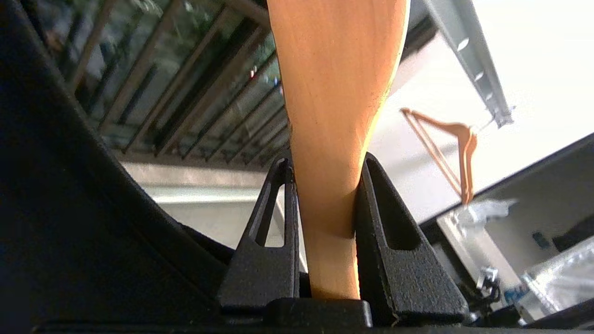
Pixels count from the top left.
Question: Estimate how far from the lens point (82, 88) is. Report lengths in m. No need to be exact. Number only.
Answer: 0.9

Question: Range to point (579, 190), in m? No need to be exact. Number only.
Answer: 1.7

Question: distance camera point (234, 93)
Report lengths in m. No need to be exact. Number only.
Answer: 1.2

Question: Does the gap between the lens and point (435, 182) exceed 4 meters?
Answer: no

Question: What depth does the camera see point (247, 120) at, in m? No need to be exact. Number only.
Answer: 1.4

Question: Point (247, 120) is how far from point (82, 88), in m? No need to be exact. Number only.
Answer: 0.6

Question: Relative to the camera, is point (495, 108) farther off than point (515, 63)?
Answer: no

